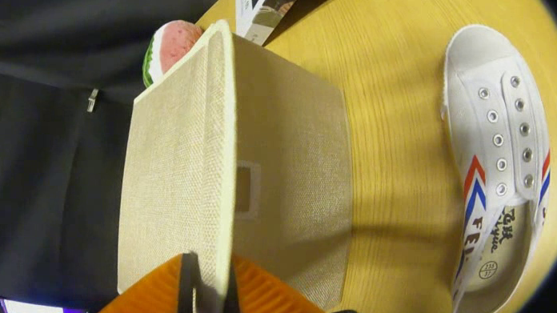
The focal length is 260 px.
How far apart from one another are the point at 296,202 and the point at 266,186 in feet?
0.116

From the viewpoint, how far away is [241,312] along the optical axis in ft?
0.282

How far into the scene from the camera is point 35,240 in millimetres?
637

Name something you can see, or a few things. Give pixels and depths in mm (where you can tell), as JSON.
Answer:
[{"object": "wooden table", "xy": [395, 93], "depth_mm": 253}, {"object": "storage box", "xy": [291, 173], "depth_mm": 202}, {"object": "watermelon-slice toy", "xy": [171, 49], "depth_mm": 490}, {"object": "white shoe", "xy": [495, 173]}]

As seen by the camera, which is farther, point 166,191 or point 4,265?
point 4,265

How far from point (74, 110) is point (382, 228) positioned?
1.162 m

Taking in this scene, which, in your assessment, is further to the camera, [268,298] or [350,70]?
[350,70]

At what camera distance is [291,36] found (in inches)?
14.53

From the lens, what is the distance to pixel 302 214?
8.10 inches

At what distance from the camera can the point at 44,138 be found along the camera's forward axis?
73.7 cm

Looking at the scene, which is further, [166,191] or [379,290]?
[379,290]

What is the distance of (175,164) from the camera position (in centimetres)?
17.9

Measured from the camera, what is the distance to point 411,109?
0.785 feet

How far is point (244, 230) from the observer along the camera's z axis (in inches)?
6.23

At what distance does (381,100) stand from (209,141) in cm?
20.3

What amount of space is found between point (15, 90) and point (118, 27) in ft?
1.916

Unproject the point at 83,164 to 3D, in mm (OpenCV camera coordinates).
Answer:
(-776, 42, 848)

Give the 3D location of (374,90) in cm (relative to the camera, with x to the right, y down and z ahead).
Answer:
(11.0, -8.1, 27.3)
